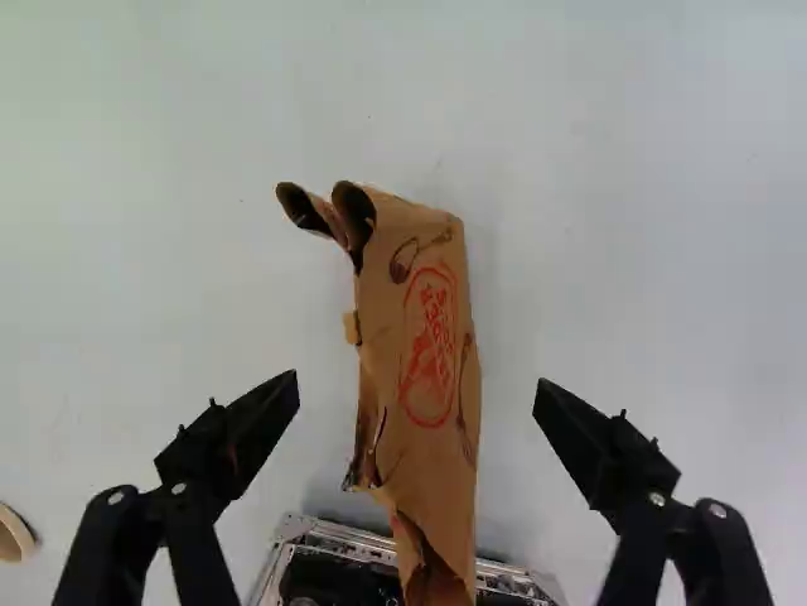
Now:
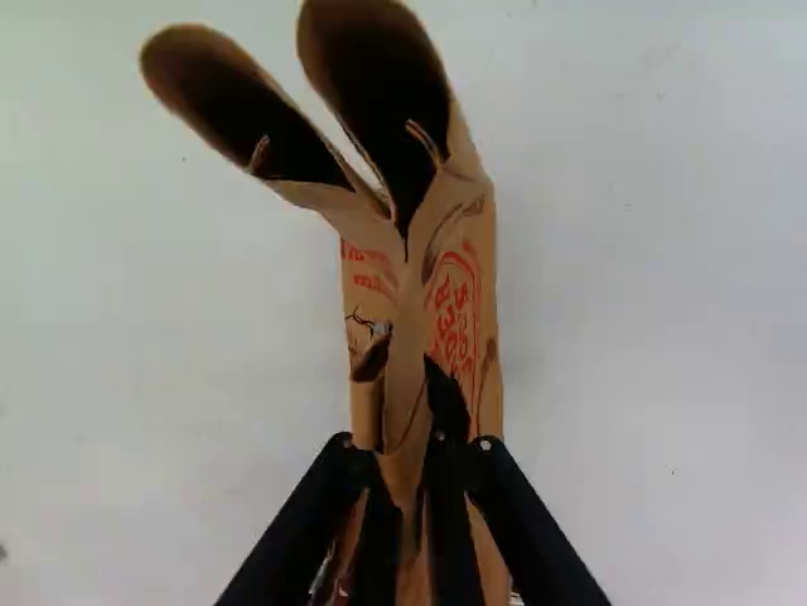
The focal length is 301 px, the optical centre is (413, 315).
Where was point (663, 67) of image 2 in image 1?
[582, 137]
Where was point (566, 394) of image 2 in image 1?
[532, 378]
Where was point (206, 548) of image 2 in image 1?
[232, 525]
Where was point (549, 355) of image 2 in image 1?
[516, 346]
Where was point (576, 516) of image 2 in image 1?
[551, 490]
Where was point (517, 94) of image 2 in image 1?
[480, 158]
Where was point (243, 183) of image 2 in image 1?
[288, 219]
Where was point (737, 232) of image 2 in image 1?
[651, 250]
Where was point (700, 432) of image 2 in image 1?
[646, 412]
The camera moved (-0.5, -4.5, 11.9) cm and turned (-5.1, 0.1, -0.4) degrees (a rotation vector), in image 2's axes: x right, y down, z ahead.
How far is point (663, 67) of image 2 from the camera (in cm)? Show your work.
In image 1: (582, 137)
Lens distortion: too large to triangulate
Depth by eye ≈ 29.5 cm
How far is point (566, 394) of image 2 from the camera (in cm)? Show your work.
In image 1: (532, 378)
Lens distortion: small
Without the rotation = (532, 378) rotated by (5.1, -0.1, 0.4) degrees = (529, 351)
Parallax in y = 351 − 394 = -43 px
Pixels from centre = 351 − 315 = 36 px
Depth = (focal length × move down − pixels from centre × move ahead) / parallax = (301 × (-4.5) − 36 × 11.9) / (-43) = (-1354.5 − 428.4) / (-43) = -1782.9 / (-43) = 41.5 cm
